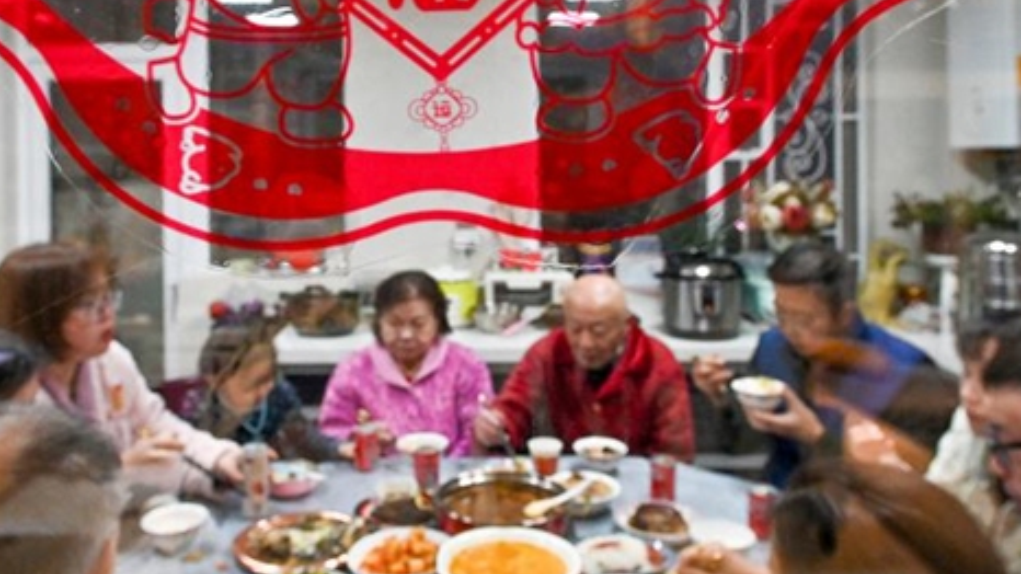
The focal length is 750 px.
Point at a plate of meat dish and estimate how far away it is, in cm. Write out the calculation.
Location: (294, 542)
Edges: (233, 550), (351, 533)
Size in the image = √((351 - 233)² + (550 - 533)²) = 119 px
Physical size ≈ 17.7 cm
Distance from the camera = focal length × physical size / size in the image = 750 × 17.7 / 119 = 111.6 cm
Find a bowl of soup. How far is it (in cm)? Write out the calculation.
Location: (509, 572)
Edges: (439, 568), (581, 572)
Size in the image = √((581 - 439)² + (572 - 568)²) = 142 px
Physical size ≈ 20.5 cm
Distance from the camera = focal length × physical size / size in the image = 750 × 20.5 / 142 = 108.3 cm
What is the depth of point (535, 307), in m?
0.99
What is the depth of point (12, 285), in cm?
94.2
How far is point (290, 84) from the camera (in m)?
0.92
